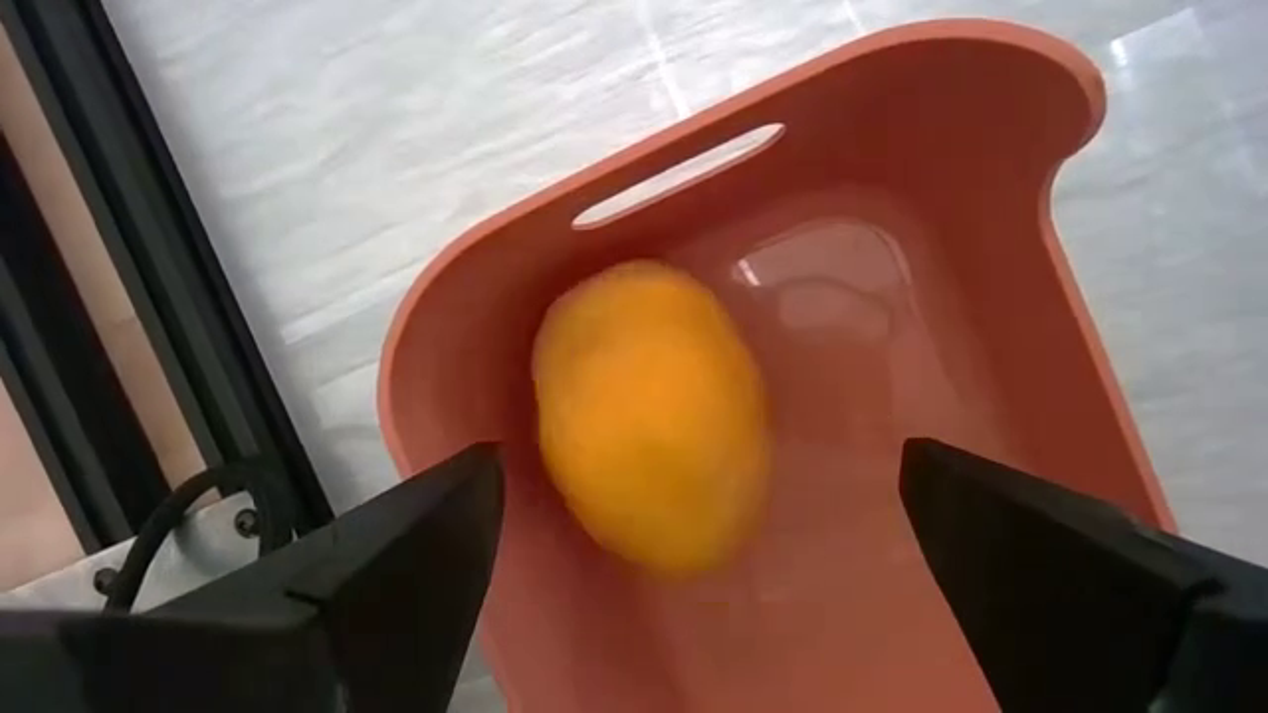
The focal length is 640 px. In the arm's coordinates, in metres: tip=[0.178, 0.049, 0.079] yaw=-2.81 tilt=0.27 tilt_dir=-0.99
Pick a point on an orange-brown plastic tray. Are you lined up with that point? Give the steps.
Orange-brown plastic tray: at (1031, 298)
Where the gripper would land: (695, 432)
Offset right in the picture ≈ 0.077 m
Offset up in the picture ≈ 0.030 m
Picture right, in the arm's axes = (cos(yaw), sin(yaw)) = (cos(-2.81), sin(-2.81)) = (-0.946, -0.326)
Picture up, in the arm's axes = (-sin(yaw), cos(yaw)) = (0.326, -0.946)
Move = offset right × picture right + offset up × picture up = 0.077 × (-0.946, -0.326) + 0.030 × (0.326, -0.946) = (-0.063, -0.053) m
New position = tip + move = (0.178, 0.049) + (-0.063, -0.053) = (0.115, -0.004) m
Length of the move = √((-0.063)² + (-0.053)²) = 0.082 m
Lined up (within 0.02 m)? 0.082 ≥ 0.02, so no
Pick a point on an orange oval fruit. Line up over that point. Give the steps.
Orange oval fruit: at (650, 414)
Where the gripper would land: (695, 432)
Offset right in the picture ≈ -0.010 m
Offset up in the picture ≈ 0.004 m
Picture right, in the arm's axes = (cos(yaw), sin(yaw)) = (cos(-2.81), sin(-2.81)) = (-0.946, -0.326)
Picture up, in the arm's axes = (-sin(yaw), cos(yaw)) = (0.326, -0.946)
Move = offset right × picture right + offset up × picture up = -0.010 × (-0.946, -0.326) + 0.004 × (0.326, -0.946) = (0.011, -0.001) m
New position = tip + move = (0.178, 0.049) + (0.011, -0.001) = (0.189, 0.048) m
Length of the move = √(0.011² + (-0.001)²) = 0.011 m
Lined up before moving (within 0.02 m)? 0.011 < 0.02, so yes
